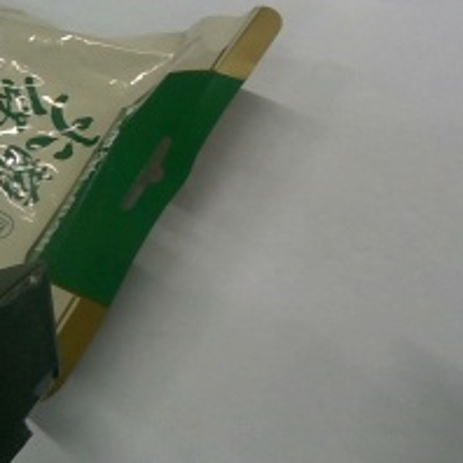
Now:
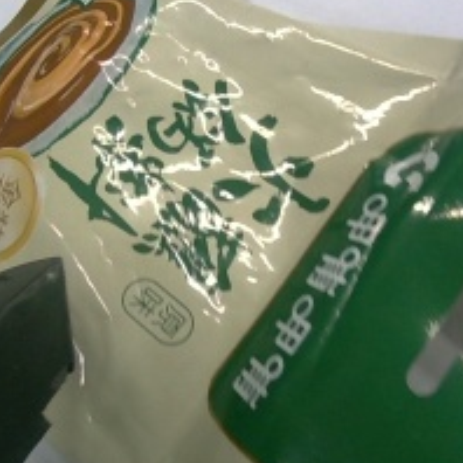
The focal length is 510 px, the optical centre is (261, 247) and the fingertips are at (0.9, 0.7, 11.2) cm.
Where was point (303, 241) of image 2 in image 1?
[83, 163]
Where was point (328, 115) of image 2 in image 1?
[101, 89]
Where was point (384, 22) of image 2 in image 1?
[148, 31]
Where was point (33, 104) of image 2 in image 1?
out of view
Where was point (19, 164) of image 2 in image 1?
out of view
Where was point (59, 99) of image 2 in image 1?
out of view
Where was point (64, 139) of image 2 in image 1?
out of view
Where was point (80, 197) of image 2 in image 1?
out of view
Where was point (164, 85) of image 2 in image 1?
out of view
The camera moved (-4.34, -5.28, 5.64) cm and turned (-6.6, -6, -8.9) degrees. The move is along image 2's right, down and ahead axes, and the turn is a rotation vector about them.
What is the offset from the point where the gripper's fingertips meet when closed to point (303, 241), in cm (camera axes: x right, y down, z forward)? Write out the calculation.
In image 1: (83, 163)
Lens distortion: small
Corrected for the turn = (83, 163) rotated by (6.6, 6, 8.9) degrees = (156, 82)
Disparity in y = 82 - 241 = -159 px
Pixels from centre = 82 - 247 = -165 px
Depth = (focal length · move down - pixels from centre · move ahead) / disparity = (510 · (-5.28) - (-165) · 5.64) / (-159) = (-2692.8 - (-930.6)) / (-159) = -1762.2 / (-159) = 11.1 cm
Right of the camera = (x - centre x) · depth / focal length = (303 - 261) · 11.1 / 510 = 0.9 cm
Down from the camera = (y - centre y) · depth / focal length = (241 - 247) · 11.1 / 510 = -0.1 cm
From the fingertips = (right, down, depth) - fingertips = (0.9, -0.1, 11.1) - (0.9, 0.7, 11.2) = (0.0, -0.8, -0.1) cm
Is that point where the fingertips would close? yes
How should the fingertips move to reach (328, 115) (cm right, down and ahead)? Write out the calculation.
In image 1: (101, 89)
Lens distortion: small
Corrected for the turn = (101, 89) rotated by (6.6, 6, 8.9) degrees = (183, 7)
Disparity in x = 183 - 328 = -145 px
Pixels from centre = 183 - 261 = -78 px
Depth = (focal length · move right - pixels from centre · move ahead) / disparity = (510 · (-4.34) - (-78) · 5.64) / (-145) = (-2213.4 - (-439.92)) / (-145) = -1773.48 / (-145) = 12.2 cm
Right of the camera = (x - centre x) · depth / focal length = (328 - 261) · 12.2 / 510 = 1.6 cm
Down from the camera = (y - centre y) · depth / focal length = (115 - 247) · 12.2 / 510 = -3.2 cm
From the fingertips = (right, down, depth) - fingertips = (1.6, -3.2, 12.2) - (0.9, 0.7, 11.2) = (0.7, -3.9, 1.0) cm
Is that point where the fingertips would close? no
